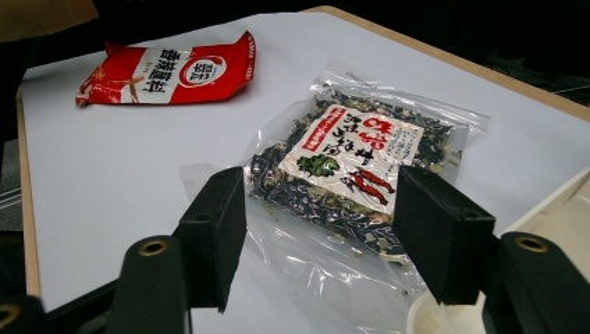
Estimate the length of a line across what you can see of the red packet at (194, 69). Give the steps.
Real size ≈ 20.3 cm
Endpoints: (87, 79), (254, 64)
Size in pixels = √((254 − 87)² + (79 − 64)²) = 168 px
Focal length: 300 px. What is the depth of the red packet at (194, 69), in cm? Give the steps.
Depth = focal length × real size ÷ size in pixels = 300 × 20.3 ÷ 168 = 36.2 cm
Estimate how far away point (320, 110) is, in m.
0.32
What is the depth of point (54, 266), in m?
0.22
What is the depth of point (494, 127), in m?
0.32
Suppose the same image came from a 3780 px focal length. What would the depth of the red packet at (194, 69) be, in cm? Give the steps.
Depth = focal length × real size ÷ size in pixels = 3780 × 20.3 ÷ 168 = 456.8 cm
